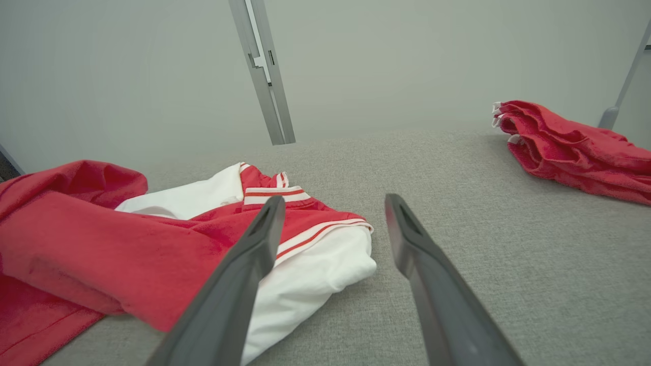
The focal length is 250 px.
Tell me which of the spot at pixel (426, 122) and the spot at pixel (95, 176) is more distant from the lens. the spot at pixel (426, 122)
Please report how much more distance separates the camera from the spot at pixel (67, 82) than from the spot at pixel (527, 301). ~53.2 centimetres
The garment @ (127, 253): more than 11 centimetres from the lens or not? yes
